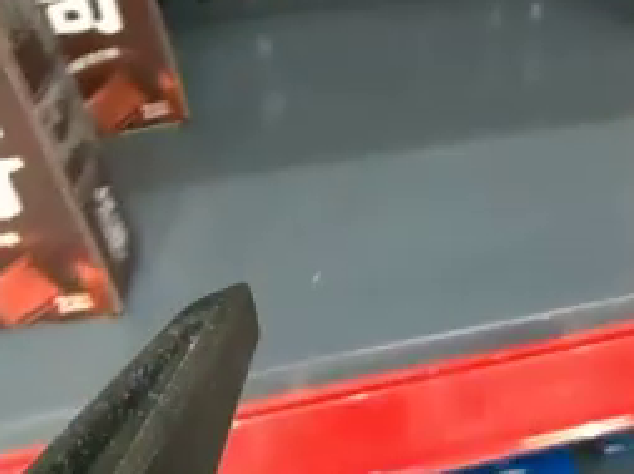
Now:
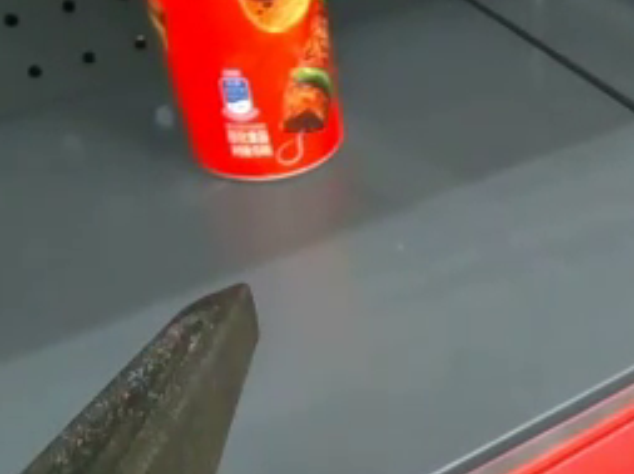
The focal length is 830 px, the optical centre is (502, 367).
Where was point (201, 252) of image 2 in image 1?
out of view
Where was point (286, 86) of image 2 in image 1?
out of view
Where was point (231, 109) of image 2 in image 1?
out of view
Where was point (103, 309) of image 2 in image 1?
[603, 113]
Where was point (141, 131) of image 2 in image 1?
[610, 4]
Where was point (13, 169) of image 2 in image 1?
[521, 19]
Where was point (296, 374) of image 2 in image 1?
out of view
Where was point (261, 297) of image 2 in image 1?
out of view
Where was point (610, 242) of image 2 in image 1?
out of view
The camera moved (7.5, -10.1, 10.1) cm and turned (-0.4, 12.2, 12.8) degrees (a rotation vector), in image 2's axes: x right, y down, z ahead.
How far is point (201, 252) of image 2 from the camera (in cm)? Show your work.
Same point in image 1: out of view, so can't triangulate
Estimated depth ≈ 31.1 cm
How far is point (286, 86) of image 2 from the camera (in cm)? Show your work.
Same point in image 1: out of view, so can't triangulate
Estimated depth ≈ 31.5 cm
